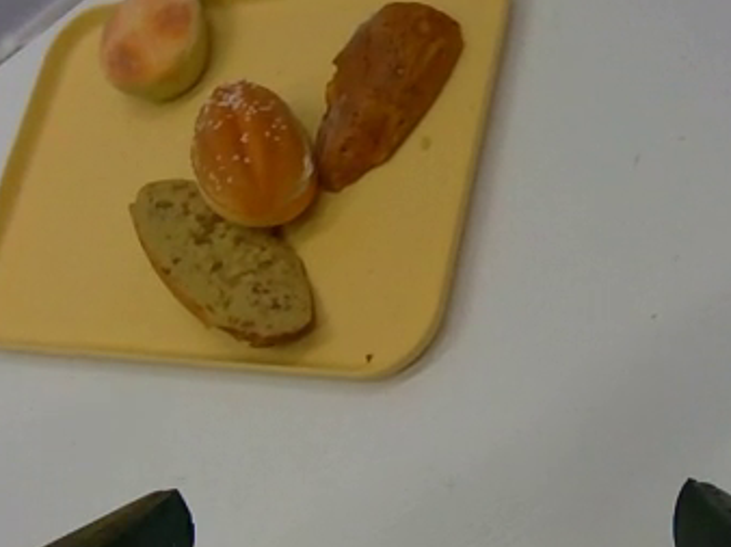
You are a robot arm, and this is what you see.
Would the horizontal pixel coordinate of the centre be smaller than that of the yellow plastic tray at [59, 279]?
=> no
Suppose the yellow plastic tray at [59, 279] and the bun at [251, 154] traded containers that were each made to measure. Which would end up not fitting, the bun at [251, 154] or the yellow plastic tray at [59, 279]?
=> the yellow plastic tray
